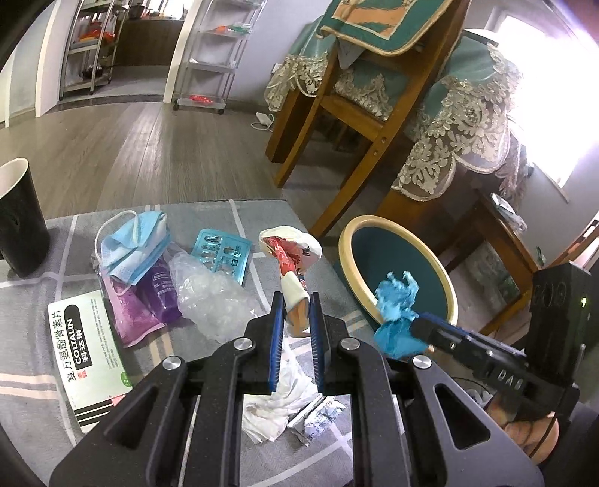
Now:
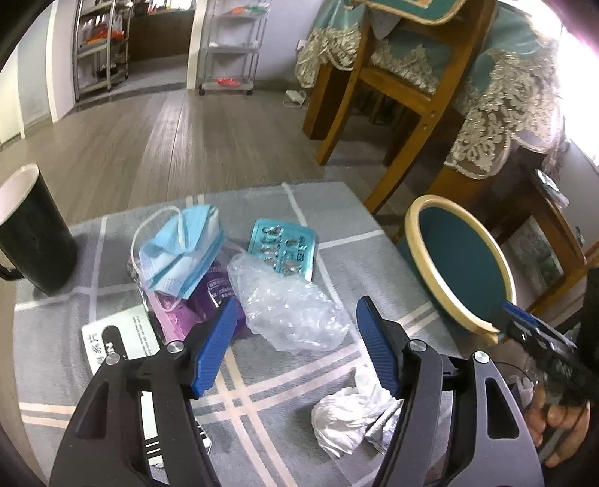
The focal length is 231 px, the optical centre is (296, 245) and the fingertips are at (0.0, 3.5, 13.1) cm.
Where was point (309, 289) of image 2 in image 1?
[231, 283]
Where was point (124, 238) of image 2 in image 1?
[90, 235]
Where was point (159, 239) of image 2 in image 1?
[118, 235]
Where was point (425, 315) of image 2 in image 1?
[352, 322]
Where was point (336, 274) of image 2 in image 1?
[266, 280]
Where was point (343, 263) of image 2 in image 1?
[274, 272]
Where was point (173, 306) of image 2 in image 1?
[123, 291]
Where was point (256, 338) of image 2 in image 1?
[190, 327]
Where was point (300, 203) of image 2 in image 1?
[241, 217]
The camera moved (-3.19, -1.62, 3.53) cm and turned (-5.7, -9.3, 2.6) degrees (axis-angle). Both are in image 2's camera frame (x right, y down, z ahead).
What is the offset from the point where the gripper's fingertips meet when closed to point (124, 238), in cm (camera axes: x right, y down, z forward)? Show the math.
Match in image 1: (90, 235)
Lens distortion: too large to triangulate
Depth ≈ 20.4 cm
Right of the camera ≈ -19.2 cm
Down from the camera ≈ -0.8 cm
Offset = (right, down, depth) - fingertips = (-19.2, -0.8, 20.4) - (0.0, 3.5, 13.1) = (-19.2, -4.3, 7.3) cm
Between the fingers? no
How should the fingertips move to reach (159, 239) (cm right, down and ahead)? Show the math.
Match in image 1: (118, 235)
Lens distortion: large, but it mostly cancels out here
With the camera's turn undone = (118, 235) rotated by (5.7, 9.3, -2.6) degrees = (170, 221)
Shift in y = 221 - 239 = -18 px
Pixels from centre = 221 - 245 = -24 px
Depth = (focal length × move down - pixels from centre × move ahead) / shift = (231 × (-1.62) - (-24) × 3.53) / (-18) = (-374.22 - (-84.72)) / (-18) = -289.5 / (-18) = 16.1 cm
Right of the camera ≈ -11.0 cm
Down from the camera ≈ -0.5 cm
Offset = (right, down, depth) - fingertips = (-11.0, -0.5, 16.1) - (0.0, 3.5, 13.1) = (-11.0, -4.0, 3.0) cm
Between the fingers? no
